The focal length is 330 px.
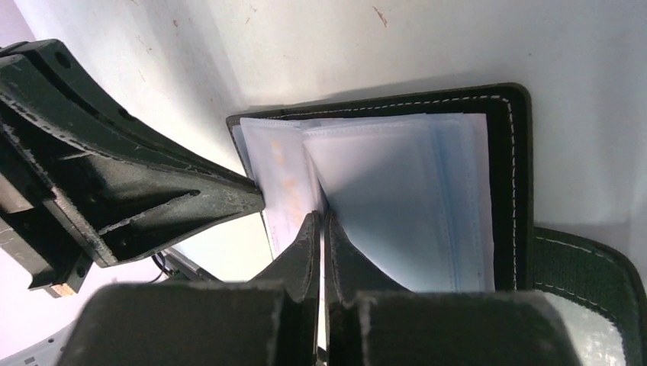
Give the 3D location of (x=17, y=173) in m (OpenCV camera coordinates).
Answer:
(-0.120, -0.004, 0.126)

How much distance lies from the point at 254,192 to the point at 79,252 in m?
0.088

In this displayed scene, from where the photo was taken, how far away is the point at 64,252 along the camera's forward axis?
15.2 cm

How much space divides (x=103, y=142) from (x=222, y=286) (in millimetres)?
137

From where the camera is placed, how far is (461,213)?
0.098 metres

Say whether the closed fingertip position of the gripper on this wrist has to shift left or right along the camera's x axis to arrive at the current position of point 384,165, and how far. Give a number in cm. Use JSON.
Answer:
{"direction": "right", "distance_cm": 2.1}

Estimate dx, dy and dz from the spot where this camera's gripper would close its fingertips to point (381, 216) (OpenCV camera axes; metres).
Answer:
(0.022, -0.004, -0.029)

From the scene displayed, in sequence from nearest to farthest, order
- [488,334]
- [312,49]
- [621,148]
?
[488,334]
[621,148]
[312,49]

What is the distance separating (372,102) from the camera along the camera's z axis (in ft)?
0.365

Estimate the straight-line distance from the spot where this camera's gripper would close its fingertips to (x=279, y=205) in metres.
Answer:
0.032

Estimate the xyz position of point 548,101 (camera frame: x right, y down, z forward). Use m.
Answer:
(0.052, -0.019, 0.076)

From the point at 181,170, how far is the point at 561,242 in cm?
15.2

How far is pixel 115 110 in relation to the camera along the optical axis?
156 millimetres

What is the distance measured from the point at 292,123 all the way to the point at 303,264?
0.069m

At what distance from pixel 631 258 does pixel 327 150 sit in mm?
92

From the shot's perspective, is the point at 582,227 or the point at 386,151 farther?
the point at 386,151

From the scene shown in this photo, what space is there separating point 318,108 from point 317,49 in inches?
0.88

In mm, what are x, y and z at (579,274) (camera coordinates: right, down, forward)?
(67, 24, 86)

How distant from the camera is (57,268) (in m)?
0.147

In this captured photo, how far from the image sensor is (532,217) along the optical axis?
0.088 m

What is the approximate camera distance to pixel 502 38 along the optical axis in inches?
3.03

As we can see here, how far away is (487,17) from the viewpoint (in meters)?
0.077

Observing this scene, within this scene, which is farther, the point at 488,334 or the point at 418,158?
the point at 418,158

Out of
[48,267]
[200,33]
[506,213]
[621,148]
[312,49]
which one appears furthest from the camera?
[200,33]

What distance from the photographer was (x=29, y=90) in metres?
0.121

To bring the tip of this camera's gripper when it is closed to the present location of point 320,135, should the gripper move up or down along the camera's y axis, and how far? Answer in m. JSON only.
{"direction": "up", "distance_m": 0.035}

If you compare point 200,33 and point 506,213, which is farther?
point 200,33
